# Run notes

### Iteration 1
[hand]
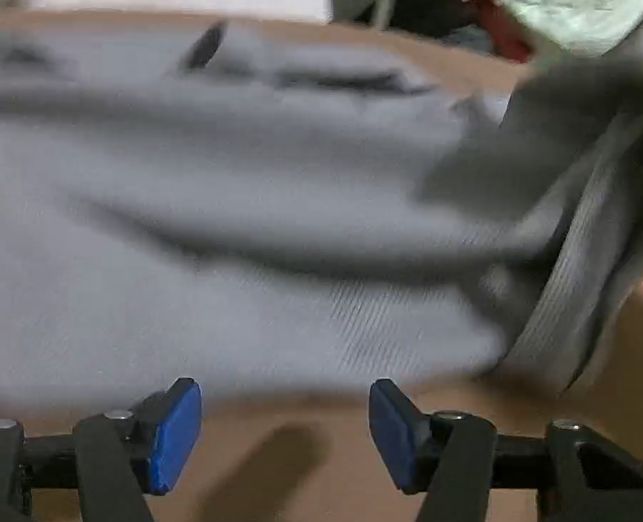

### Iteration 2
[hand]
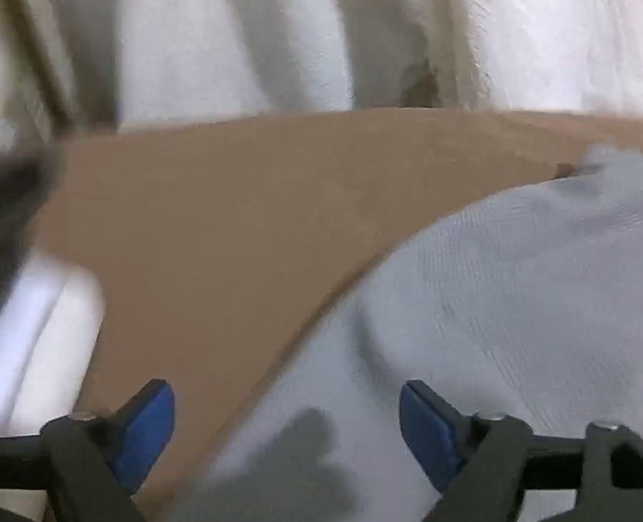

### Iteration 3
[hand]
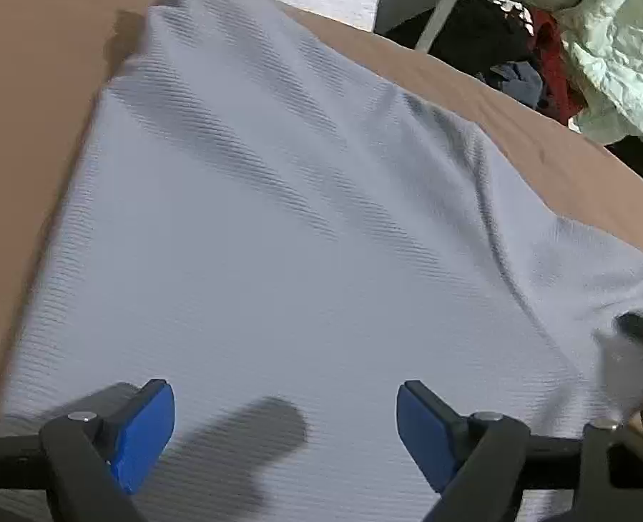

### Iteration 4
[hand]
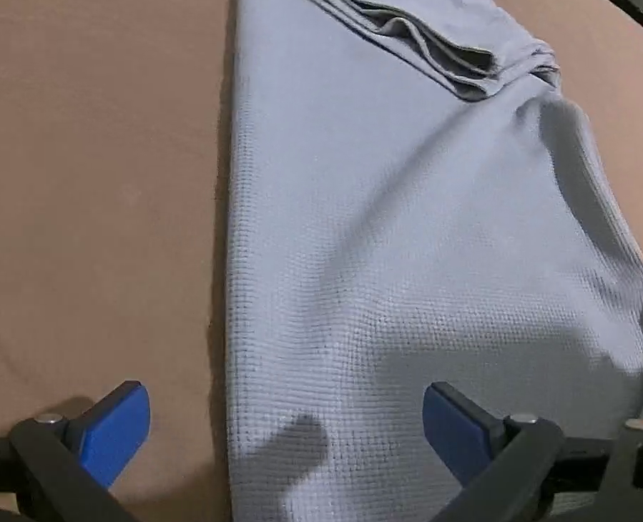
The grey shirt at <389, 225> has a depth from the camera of 0.250 m.
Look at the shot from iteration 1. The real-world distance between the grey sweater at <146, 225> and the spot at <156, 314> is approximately 0.048 m.
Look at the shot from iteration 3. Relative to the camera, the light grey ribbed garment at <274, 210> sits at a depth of 0.237 m.
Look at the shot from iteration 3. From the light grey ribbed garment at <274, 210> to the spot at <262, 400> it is 0.092 m.
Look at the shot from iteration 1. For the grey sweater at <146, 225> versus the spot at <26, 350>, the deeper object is the grey sweater at <146, 225>.
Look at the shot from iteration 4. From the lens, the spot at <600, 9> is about 0.657 m away.
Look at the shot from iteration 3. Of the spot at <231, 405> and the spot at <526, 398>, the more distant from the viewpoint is the spot at <526, 398>.
